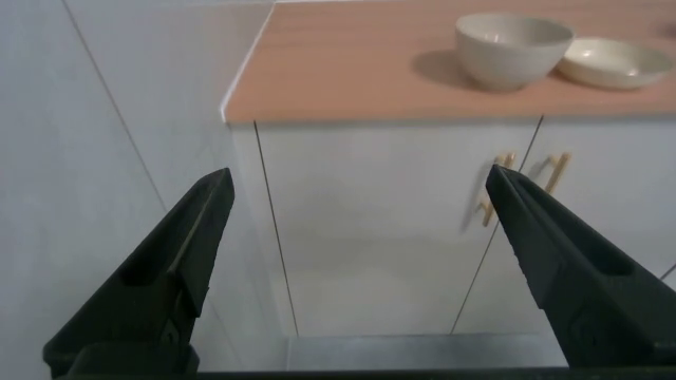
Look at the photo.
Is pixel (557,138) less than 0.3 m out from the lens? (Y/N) N
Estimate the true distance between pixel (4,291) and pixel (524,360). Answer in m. 1.112 m
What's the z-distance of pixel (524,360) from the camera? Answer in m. 0.940 m
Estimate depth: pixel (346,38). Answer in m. 0.645 m
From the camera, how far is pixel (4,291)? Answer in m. 0.150 m
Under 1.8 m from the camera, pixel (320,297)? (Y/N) Y
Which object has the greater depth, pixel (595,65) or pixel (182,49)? pixel (595,65)
